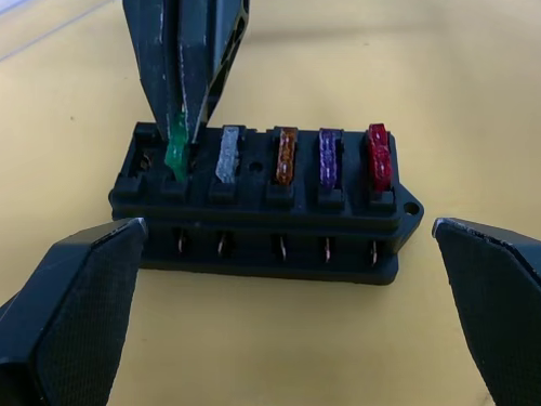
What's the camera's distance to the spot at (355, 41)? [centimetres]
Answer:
approx. 21.5 cm
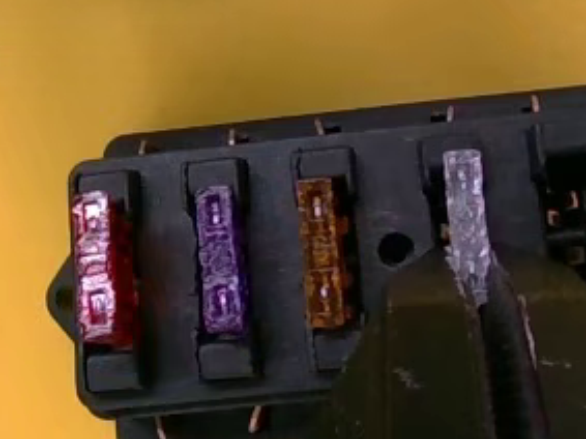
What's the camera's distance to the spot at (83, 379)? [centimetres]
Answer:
approx. 11.2 cm
